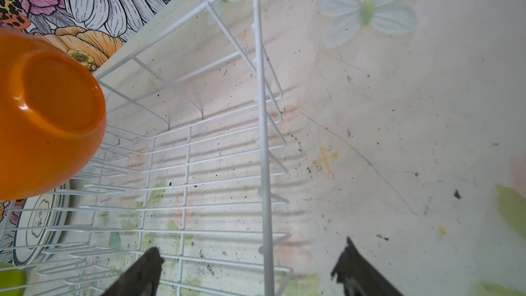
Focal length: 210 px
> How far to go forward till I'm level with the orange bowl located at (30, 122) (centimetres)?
roughly 5.5 centimetres
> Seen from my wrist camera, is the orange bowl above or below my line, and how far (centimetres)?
up 4.0 centimetres
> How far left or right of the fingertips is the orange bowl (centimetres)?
left 12.7 centimetres
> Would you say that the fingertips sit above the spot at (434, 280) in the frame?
yes
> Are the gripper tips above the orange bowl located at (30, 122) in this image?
no
